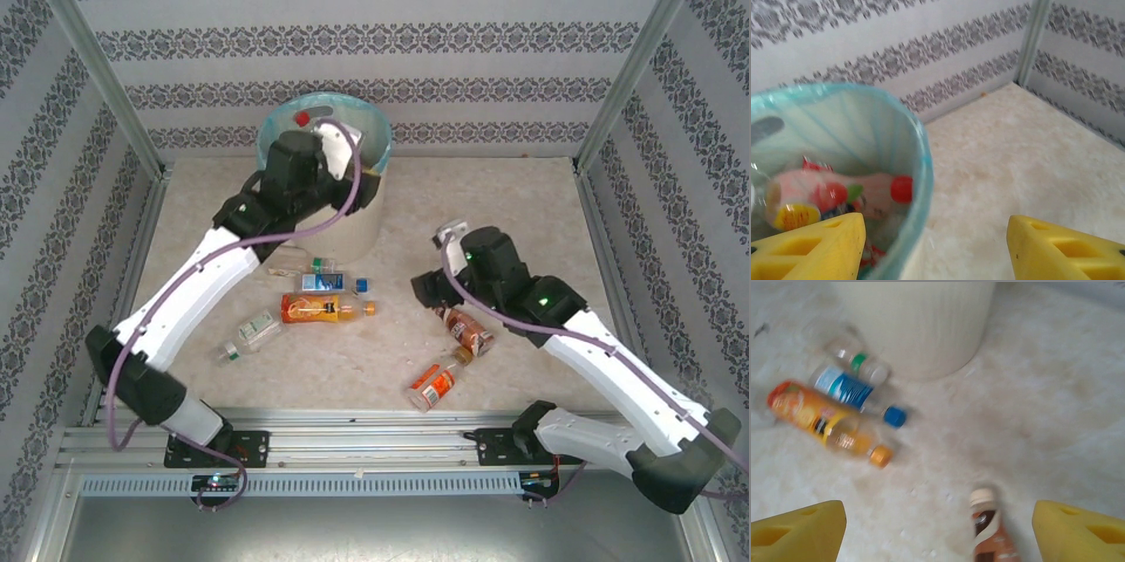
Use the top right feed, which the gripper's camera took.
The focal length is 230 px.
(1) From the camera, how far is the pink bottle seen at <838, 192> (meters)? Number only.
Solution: 0.266
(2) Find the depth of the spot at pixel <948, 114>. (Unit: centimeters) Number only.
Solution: 68.1
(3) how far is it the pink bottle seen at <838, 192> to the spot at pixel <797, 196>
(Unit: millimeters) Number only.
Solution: 44
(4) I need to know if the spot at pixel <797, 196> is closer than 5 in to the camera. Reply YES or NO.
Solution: NO.
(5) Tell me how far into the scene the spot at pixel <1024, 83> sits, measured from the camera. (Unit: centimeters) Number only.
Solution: 80.3
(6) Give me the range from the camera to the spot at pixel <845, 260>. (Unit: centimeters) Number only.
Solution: 7.7
